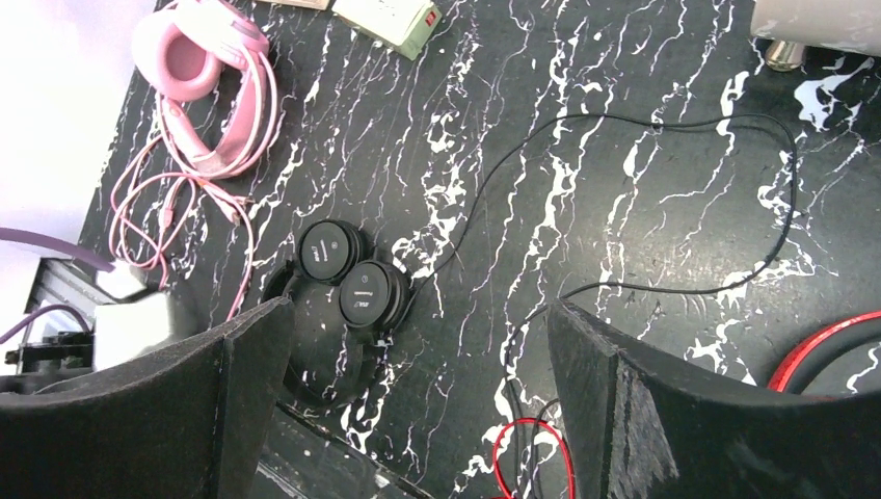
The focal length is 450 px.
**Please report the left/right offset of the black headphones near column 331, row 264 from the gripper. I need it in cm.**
9.9 centimeters to the left.

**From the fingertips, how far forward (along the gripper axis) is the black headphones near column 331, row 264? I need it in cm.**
20.0 centimeters in the pointing direction.

